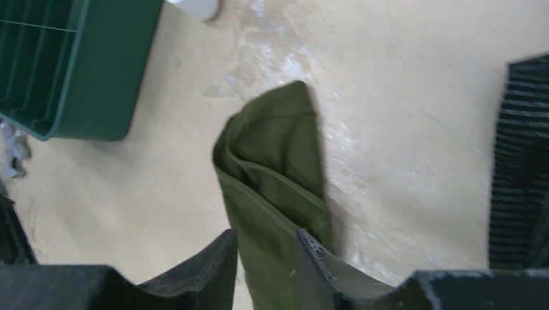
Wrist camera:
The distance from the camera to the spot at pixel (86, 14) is 29 cm.
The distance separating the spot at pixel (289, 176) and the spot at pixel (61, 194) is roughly 37 cm.
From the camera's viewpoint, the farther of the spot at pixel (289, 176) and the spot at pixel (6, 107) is the spot at pixel (6, 107).
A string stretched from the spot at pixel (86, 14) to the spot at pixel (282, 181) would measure 25 cm.
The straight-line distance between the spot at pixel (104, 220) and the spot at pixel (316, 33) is 33 cm.
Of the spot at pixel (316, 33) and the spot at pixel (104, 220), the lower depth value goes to the spot at pixel (316, 33).
